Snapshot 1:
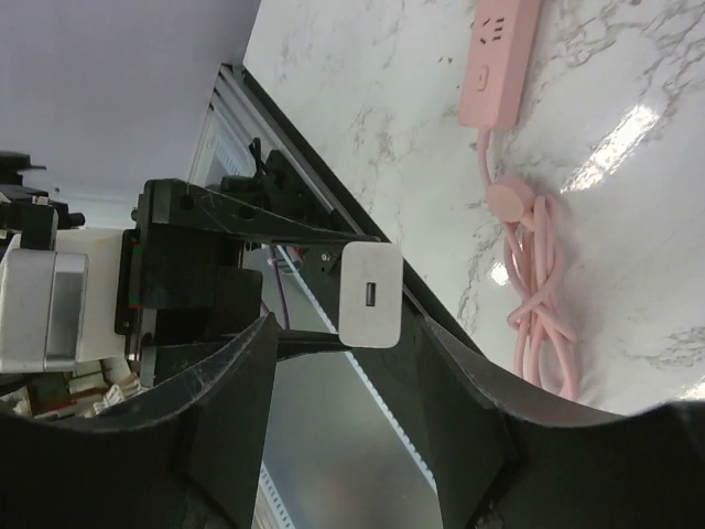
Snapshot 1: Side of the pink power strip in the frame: right.
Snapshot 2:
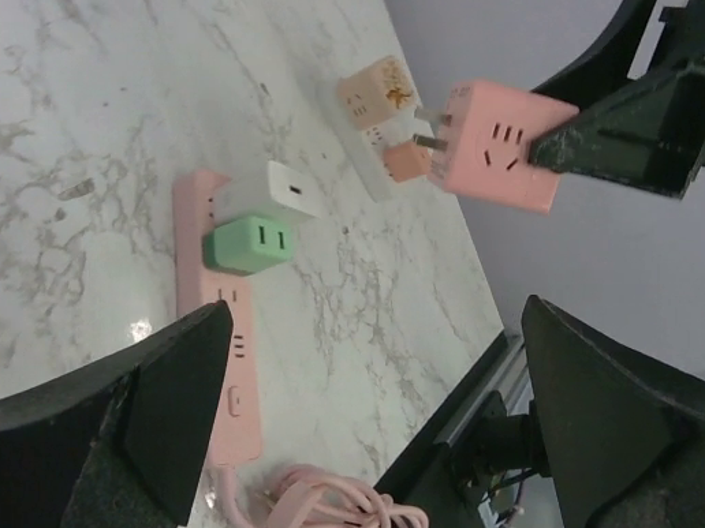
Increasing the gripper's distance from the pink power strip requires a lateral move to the right.
